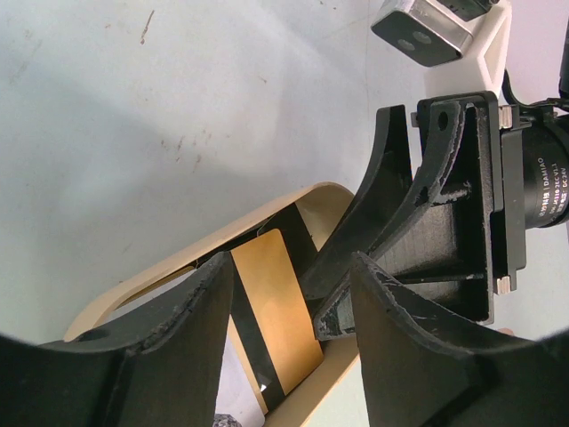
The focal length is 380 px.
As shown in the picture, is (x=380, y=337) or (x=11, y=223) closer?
(x=380, y=337)

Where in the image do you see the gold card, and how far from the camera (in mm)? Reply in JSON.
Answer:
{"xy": [276, 307], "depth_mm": 209}

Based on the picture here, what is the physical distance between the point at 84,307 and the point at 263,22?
8.94 inches

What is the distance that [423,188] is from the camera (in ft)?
0.53

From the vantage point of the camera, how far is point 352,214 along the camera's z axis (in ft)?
0.70

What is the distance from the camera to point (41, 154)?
17.2 cm

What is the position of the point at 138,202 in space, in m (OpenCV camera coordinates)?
(-0.075, -0.006, 0.197)

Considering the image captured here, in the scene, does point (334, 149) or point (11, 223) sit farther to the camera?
point (334, 149)

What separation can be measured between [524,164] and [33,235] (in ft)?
0.72

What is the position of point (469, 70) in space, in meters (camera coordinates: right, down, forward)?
(0.082, -0.063, 0.167)

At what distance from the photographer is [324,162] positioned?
0.30 metres

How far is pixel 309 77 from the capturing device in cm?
30.7

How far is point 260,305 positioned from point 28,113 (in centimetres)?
14.1

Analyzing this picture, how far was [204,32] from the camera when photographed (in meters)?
0.24

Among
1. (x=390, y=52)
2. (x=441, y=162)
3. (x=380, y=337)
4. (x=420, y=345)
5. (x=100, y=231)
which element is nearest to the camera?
(x=420, y=345)

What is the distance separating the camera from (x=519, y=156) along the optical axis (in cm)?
16.0

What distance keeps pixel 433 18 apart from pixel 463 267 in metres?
0.11

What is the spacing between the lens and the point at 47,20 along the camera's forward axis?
0.605 feet
